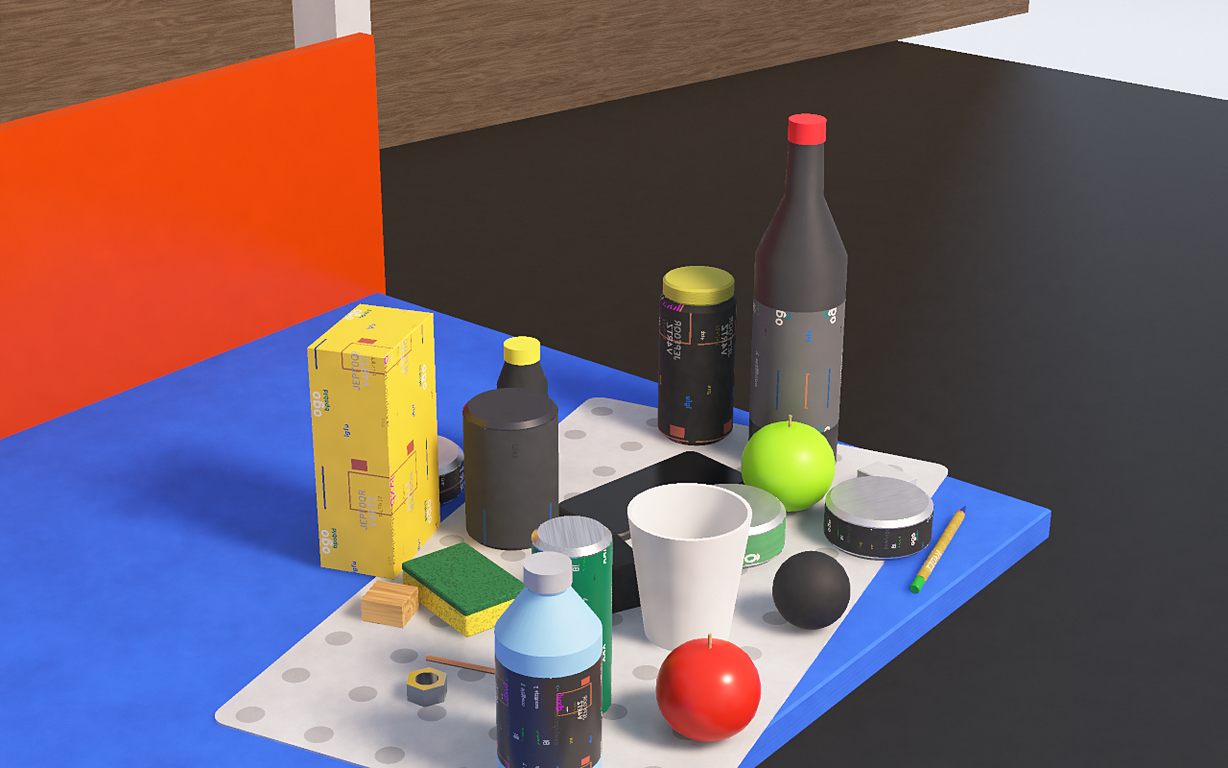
* **the box @ [375, 439] vs the jar @ [696, 355] bigger:** The box
* **the pen @ [937, 551] depth estimate:** 1.5 metres
* **sensor-to-box @ [375, 439] distance:** 1.4 metres
